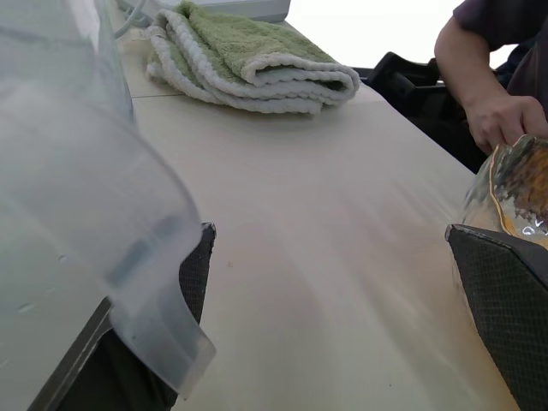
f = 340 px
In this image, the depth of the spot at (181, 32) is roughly 25.9 centimeters.
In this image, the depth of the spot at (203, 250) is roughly 8.6 centimeters.
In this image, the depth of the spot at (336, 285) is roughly 16.2 centimeters.
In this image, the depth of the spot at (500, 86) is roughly 52.0 centimeters.
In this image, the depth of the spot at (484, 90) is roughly 52.4 centimeters.
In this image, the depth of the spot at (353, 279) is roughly 16.8 centimeters.
